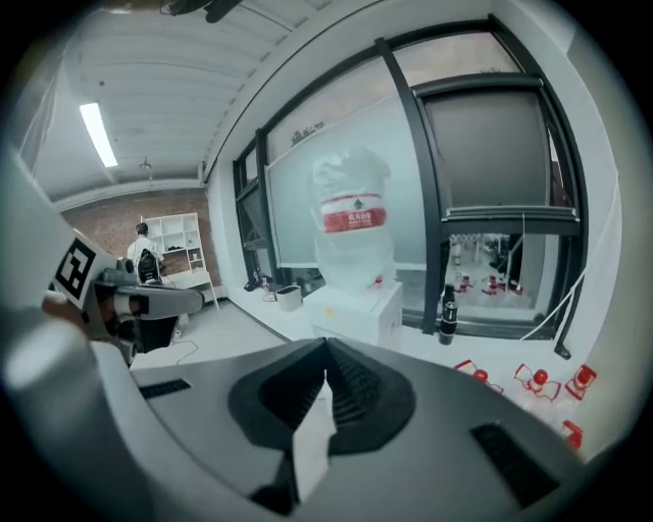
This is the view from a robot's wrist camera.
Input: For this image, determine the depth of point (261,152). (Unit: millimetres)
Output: I'd say 1575 mm.
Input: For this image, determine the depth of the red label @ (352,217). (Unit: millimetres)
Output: I'd say 414 mm.
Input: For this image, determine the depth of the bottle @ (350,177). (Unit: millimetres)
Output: I'd say 388 mm.
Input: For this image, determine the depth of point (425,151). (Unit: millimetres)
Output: I'd say 629 mm.
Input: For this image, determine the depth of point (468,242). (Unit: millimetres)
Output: I'd say 706 mm.
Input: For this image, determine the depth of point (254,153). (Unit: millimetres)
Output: I'd say 1826 mm.
